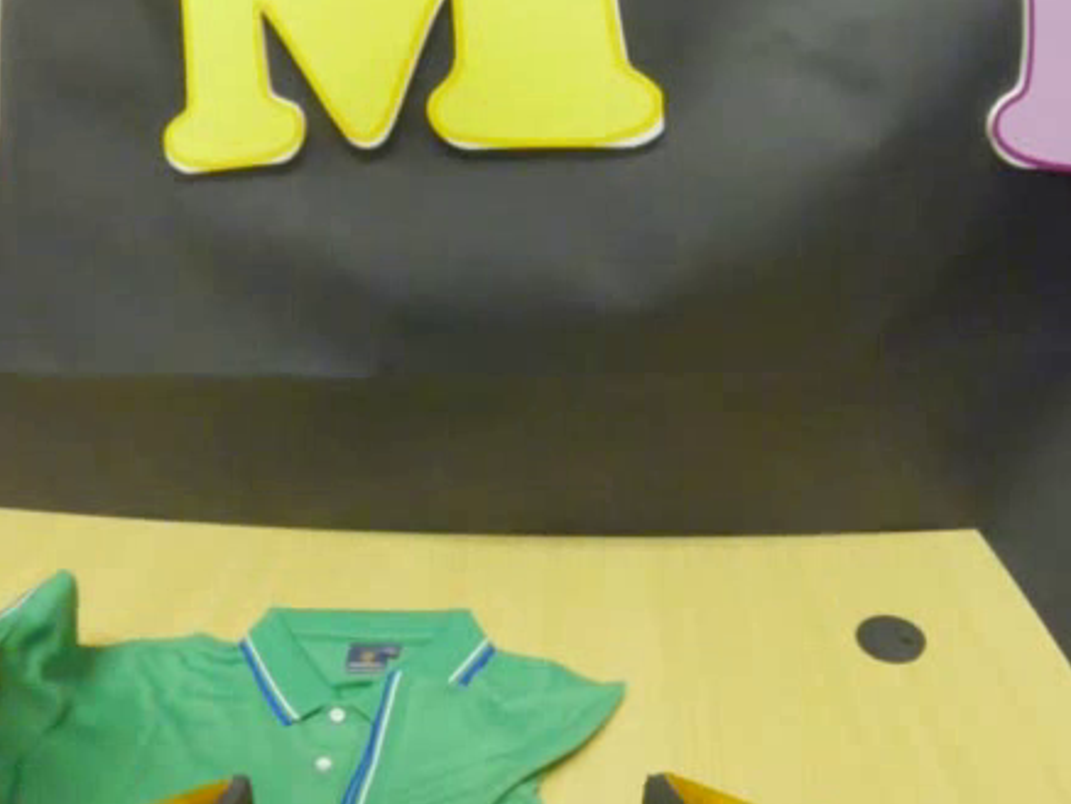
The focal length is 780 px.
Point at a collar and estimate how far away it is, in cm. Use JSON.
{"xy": [302, 643], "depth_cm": 53.0}
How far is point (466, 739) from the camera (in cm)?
43.0
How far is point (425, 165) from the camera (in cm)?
47.9
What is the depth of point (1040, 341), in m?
0.450
